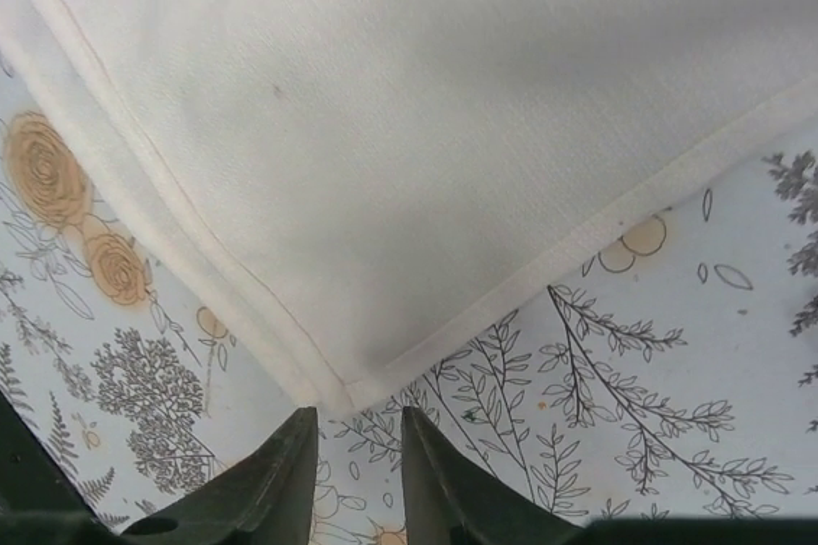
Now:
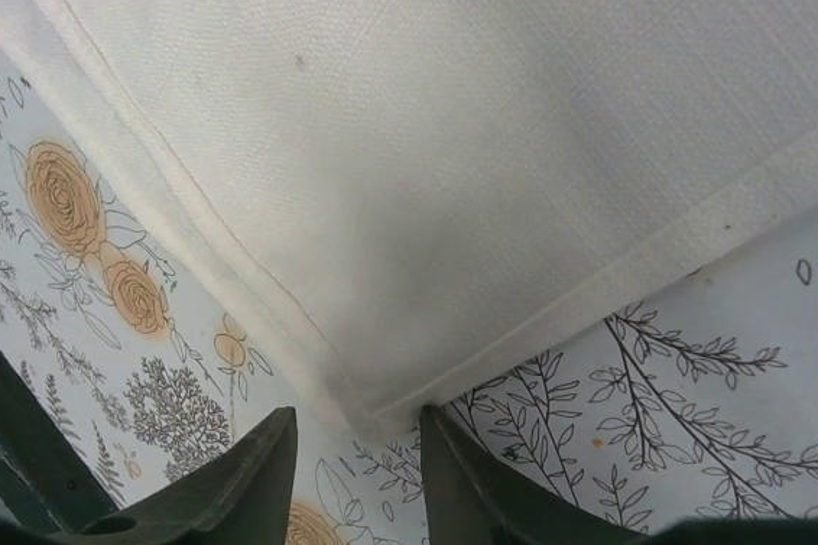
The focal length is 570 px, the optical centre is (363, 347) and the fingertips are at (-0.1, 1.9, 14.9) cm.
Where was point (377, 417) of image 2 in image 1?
[350, 390]
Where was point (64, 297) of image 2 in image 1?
[33, 266]
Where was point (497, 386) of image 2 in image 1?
[463, 358]
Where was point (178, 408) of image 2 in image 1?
[150, 378]
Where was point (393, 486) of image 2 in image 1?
[361, 447]
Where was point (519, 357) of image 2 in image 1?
[472, 332]
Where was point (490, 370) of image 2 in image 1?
[450, 345]
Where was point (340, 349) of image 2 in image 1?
[314, 333]
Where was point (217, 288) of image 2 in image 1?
[195, 280]
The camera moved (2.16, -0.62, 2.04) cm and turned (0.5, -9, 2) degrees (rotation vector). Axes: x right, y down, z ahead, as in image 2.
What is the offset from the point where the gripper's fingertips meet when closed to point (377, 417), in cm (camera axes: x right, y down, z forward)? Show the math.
In image 1: (350, 390)
Lens distortion: small
With the camera's turn undone = (350, 390) rotated by (-0.5, 9, -2) degrees = (442, 394)
Shift in x = 442 - 377 = 65 px
Pixels from centre = 442 - 363 = 79 px
Depth = (focal length * move right - pixels from centre * move ahead) / shift = (570 * 2.16 - 79 * 2.04) / 65 = (1231.2 - 161.16) / 65 = 1070.04 / 65 = 16.5 cm
Right of the camera = (x - centre x) * depth / focal length = (377 - 363) * 16.5 / 570 = 0.4 cm
Down from the camera = (y - centre y) * depth / focal length = (417 - 347) * 16.5 / 570 = 2.0 cm
From the fingertips = (right, down, depth) - fingertips = (0.4, 2.0, 16.5) - (-0.1, 1.9, 14.9) = (0.5, 0.1, 1.6) cm
Between the fingers? maybe
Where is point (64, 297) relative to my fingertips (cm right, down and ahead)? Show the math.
In image 1: (33, 266)
Lens distortion: small
With the camera's turn undone = (33, 266) rotated by (-0.5, 9, -2) degrees = (141, 286)
Shift in x = 141 - 64 = 77 px
Pixels from centre = 141 - 363 = -222 px
Depth = (focal length * move right - pixels from centre * move ahead) / shift = (570 * 2.16 - (-222) * 2.04) / 77 = (1231.2 - (-452.88)) / 77 = 1684.08 / 77 = 21.9 cm
Right of the camera ≈ -11.7 cm
Down from the camera ≈ -1.9 cm
From the fingertips = (right, down, depth) - fingertips = (-11.7, -1.9, 21.9) - (-0.1, 1.9, 14.9) = (-11.6, -3.8, 7.0) cm
Between the fingers? no
